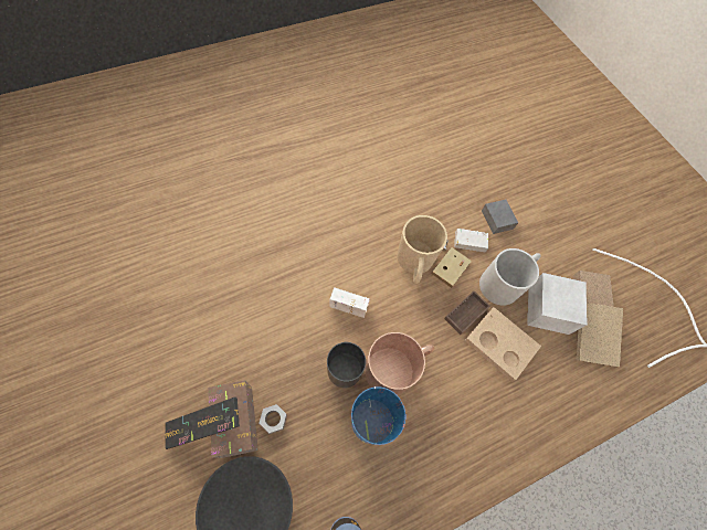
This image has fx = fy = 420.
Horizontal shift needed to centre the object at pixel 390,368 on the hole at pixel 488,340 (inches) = 7.4 in
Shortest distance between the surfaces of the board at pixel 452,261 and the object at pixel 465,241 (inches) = 0.4 in
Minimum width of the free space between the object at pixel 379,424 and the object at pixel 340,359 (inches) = 1.0 in
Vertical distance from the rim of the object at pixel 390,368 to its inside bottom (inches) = 3.4 in
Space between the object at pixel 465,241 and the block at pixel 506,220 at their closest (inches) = 0.7 in
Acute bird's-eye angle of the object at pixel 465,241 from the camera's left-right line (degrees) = 9 degrees
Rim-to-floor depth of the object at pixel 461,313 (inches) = 0.5 in
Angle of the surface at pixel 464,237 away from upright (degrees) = 89 degrees
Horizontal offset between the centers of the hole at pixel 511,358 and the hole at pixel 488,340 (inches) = 1.9 in
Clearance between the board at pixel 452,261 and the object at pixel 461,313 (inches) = 1.3 in
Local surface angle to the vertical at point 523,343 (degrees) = 90 degrees
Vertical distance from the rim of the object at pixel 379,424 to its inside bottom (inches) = 3.8 in
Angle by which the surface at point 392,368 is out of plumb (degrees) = 90 degrees
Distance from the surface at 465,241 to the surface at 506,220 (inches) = 3.9 in
